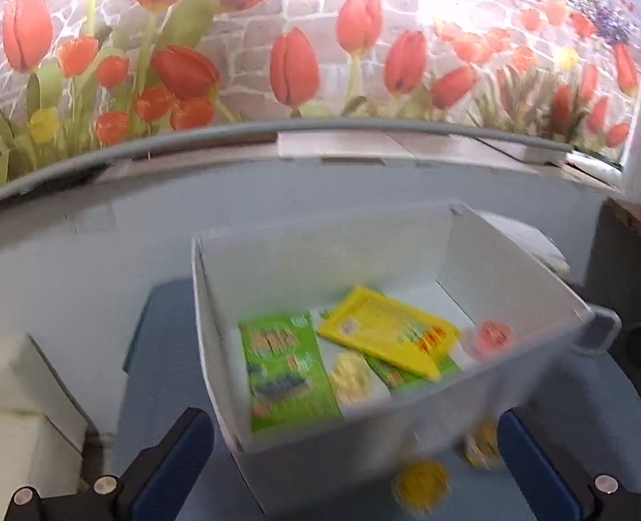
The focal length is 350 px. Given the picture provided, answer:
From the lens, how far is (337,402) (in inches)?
10.88

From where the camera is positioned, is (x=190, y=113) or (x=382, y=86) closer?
(x=190, y=113)

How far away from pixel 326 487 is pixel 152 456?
6.72 inches

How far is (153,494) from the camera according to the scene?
0.063m

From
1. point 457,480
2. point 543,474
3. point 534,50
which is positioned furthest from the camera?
point 534,50

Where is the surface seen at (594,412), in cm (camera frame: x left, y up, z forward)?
(-29.1, -15.3, 25.6)

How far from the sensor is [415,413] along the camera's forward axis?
174 millimetres

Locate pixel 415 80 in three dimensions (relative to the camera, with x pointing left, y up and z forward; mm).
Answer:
(-121, 250, 416)

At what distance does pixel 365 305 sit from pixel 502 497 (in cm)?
23.3

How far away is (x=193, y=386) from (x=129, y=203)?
29.7 cm

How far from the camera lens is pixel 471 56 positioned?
15.78 inches

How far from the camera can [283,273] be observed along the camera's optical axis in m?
0.345

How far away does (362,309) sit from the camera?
0.354 metres

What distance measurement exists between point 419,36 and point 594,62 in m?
0.386

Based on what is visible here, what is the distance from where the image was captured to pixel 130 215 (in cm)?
45.6

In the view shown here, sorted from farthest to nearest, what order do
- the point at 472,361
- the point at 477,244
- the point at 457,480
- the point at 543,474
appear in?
the point at 477,244 → the point at 472,361 → the point at 457,480 → the point at 543,474

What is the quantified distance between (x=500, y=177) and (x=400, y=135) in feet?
0.644

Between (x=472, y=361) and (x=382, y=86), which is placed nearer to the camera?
(x=472, y=361)

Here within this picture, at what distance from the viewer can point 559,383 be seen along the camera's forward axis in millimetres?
295

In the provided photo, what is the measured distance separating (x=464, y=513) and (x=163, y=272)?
0.510m

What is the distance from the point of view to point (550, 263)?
346mm

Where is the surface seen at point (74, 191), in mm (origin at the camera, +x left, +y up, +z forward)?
(369, 116, 416)

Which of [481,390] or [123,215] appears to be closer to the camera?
[481,390]
